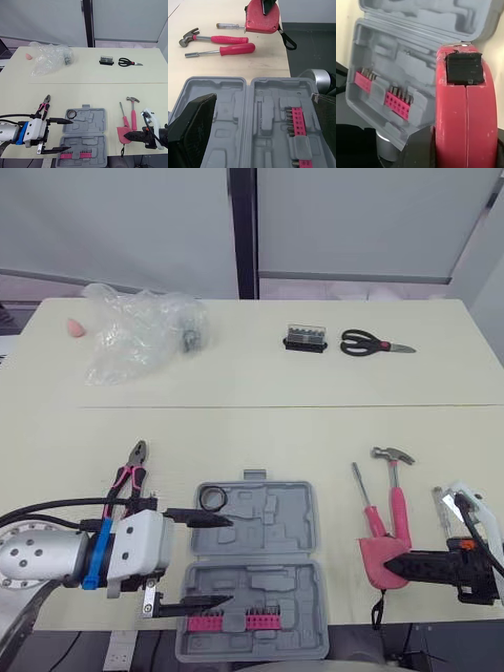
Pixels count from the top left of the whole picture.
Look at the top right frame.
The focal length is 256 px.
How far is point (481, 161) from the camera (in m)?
0.071
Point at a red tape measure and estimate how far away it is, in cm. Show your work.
Position in the image: (465, 133)
Edge pixels: (435, 127), (497, 127)
Apparent size = 497 − 435 = 62 px
Real size ≈ 1.8 cm
Distance from the camera = focal length × real size ÷ apparent size = 256 × 1.8 ÷ 62 = 7.4 cm
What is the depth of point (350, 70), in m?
0.337
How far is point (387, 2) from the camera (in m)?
0.289
